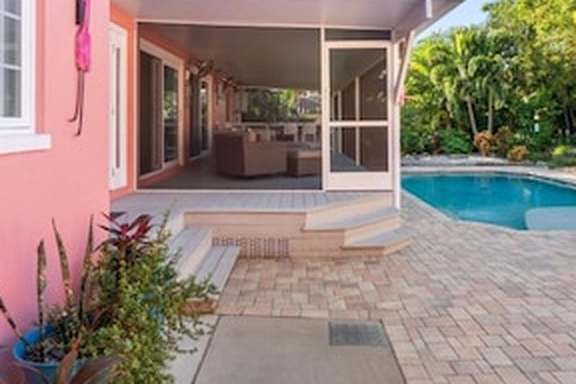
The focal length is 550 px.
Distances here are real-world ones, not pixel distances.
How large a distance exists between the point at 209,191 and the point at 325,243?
2.35 m

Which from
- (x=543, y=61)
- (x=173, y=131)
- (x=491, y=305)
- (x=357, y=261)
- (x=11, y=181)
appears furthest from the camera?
(x=543, y=61)

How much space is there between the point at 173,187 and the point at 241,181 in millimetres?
1718

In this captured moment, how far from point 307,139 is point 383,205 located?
35.6 ft

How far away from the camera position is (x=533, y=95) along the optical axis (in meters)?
23.0

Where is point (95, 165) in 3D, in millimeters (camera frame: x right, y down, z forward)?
(-1684, -257, 4814)

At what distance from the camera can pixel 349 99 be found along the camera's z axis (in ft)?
39.1

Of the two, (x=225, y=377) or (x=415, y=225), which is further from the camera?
(x=415, y=225)

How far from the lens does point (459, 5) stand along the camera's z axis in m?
7.12

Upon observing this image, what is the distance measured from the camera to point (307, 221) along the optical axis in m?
7.69

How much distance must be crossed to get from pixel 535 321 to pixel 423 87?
71.5ft

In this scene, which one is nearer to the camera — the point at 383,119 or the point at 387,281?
the point at 387,281

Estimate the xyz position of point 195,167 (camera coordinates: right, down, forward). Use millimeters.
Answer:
(-2232, -659, 13231)

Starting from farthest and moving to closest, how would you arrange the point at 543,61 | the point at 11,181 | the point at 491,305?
1. the point at 543,61
2. the point at 491,305
3. the point at 11,181

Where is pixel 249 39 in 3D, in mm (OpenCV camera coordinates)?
(-743, -2939, 10127)

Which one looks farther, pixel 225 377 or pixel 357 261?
pixel 357 261

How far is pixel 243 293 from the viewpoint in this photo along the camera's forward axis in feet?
20.7

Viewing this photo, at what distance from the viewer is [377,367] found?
4.49m

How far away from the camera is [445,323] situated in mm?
5440

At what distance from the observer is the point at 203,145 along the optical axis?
15.5m

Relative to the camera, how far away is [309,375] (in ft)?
14.2

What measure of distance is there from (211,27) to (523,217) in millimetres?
8399

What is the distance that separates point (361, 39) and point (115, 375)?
25.1 feet
